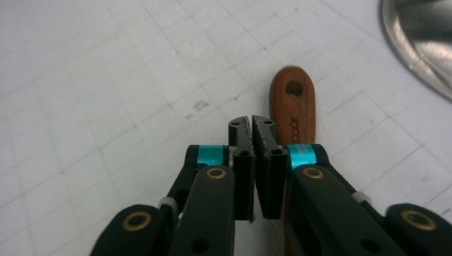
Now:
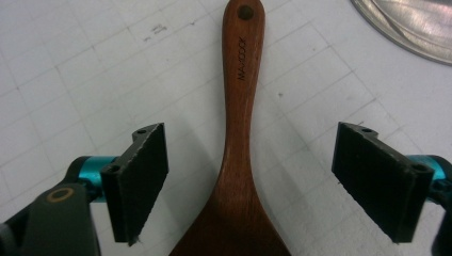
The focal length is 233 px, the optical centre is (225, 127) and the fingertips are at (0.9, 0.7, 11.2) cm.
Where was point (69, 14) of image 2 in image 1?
[114, 93]
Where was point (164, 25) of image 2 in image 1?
[206, 101]
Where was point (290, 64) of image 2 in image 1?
[346, 139]
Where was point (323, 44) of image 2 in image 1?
[381, 115]
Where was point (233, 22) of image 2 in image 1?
[283, 100]
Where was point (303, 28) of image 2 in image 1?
[355, 98]
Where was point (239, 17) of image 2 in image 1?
[288, 93]
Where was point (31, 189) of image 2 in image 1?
out of view
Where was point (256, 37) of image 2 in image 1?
[309, 115]
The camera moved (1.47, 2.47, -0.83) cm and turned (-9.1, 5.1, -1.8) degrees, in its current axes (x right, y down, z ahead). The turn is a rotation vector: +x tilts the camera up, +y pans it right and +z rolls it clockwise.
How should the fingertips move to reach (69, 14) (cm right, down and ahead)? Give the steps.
In image 1: (114, 93)
Lens distortion: small
Corrected for the turn = (114, 93) rotated by (9.1, -5.1, 1.8) degrees = (84, 47)
Disparity in y = 47 - 14 = 33 px
Pixels from centre = 47 - 127 = -80 px
Depth = (focal length * move down - pixels from centre * move ahead) / disparity = (233 * 2.47 - (-80) * (-0.83)) / 33 = (575.51 - 66.4) / 33 = 509.11 / 33 = 15.4 cm
Right of the camera = (x - centre x) * depth / focal length = (69 - 225) * 15.4 / 233 = -10.3 cm
Down from the camera = (y - centre y) * depth / focal length = (14 - 127) * 15.4 / 233 = -7.5 cm
From the fingertips = (right, down, depth) - fingertips = (-10.3, -7.5, 15.4) - (0.9, 0.7, 11.2) = (-11.2, -8.2, 4.2) cm
Between the fingers? no
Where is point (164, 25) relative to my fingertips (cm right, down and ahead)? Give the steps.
In image 1: (206, 101)
Lens distortion: small
Corrected for the turn = (206, 101) rotated by (9.1, -5.1, 1.8) degrees = (185, 61)
Disparity in y = 61 - 25 = 36 px
Pixels from centre = 61 - 127 = -66 px
Depth = (focal length * move down - pixels from centre * move ahead) / disparity = (233 * 2.47 - (-66) * (-0.83)) / 36 = (575.51 - 54.78) / 36 = 520.73 / 36 = 14.5 cm
Right of the camera = (x - centre x) * depth / focal length = (164 - 225) * 14.5 / 233 = -3.8 cm
Down from the camera = (y - centre y) * depth / focal length = (25 - 127) * 14.5 / 233 = -6.3 cm
From the fingertips = (right, down, depth) - fingertips = (-3.8, -6.3, 14.5) - (0.9, 0.7, 11.2) = (-4.7, -7.0, 3.3) cm
Between the fingers? no
